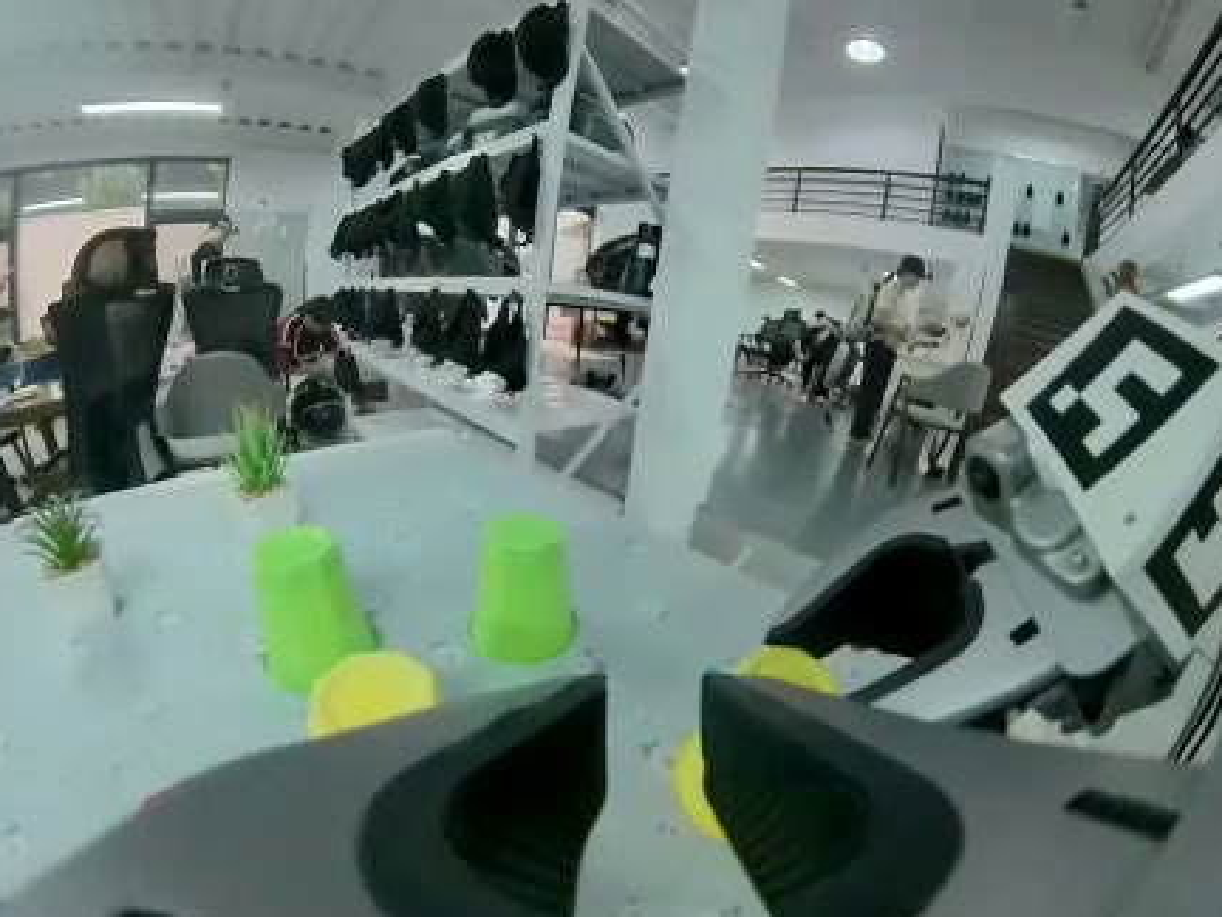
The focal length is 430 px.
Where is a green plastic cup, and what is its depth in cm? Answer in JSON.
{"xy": [524, 624], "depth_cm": 24.3}
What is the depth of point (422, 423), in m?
2.536
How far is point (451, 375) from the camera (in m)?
1.556
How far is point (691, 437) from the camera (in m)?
1.516
